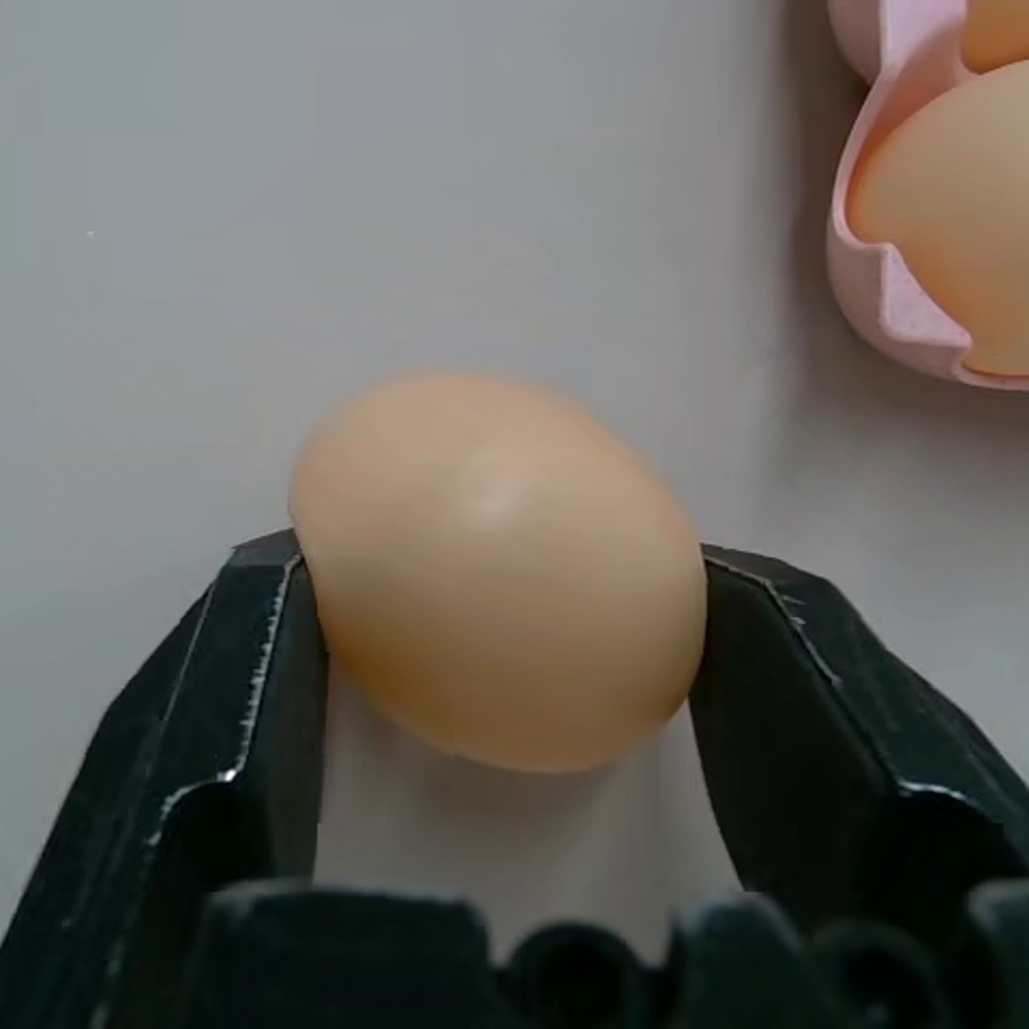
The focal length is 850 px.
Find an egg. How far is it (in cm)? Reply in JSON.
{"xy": [509, 577], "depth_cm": 7.6}
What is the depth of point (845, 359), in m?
0.116
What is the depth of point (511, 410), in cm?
8.6
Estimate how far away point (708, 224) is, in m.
0.119
